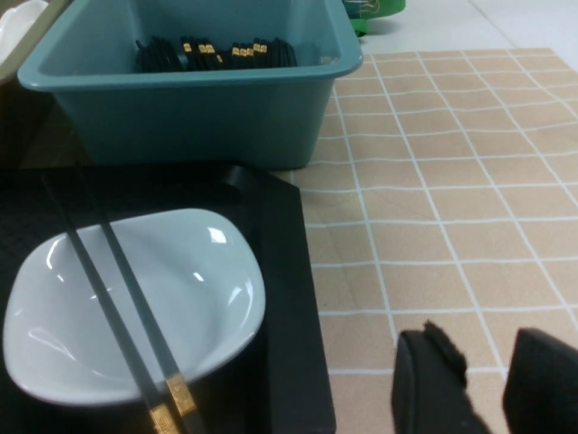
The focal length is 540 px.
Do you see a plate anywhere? Yep
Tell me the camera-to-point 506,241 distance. 36.9 centimeters
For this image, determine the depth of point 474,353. 29.5 centimeters
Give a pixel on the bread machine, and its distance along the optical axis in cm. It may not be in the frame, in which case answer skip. skip
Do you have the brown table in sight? Yep
